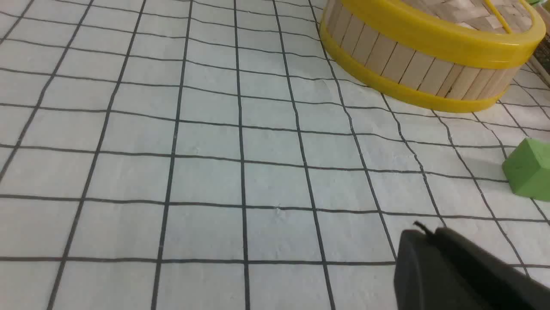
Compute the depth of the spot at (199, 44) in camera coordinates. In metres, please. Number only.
0.373
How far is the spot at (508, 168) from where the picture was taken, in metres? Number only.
0.326
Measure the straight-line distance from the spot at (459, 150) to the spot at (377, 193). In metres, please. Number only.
0.109
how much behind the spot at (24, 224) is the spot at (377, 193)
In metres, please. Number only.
0.072
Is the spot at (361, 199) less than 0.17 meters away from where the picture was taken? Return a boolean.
False
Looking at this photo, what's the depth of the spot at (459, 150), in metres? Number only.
0.340
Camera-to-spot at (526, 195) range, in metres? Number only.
0.314
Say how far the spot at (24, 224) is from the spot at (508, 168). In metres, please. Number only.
0.351
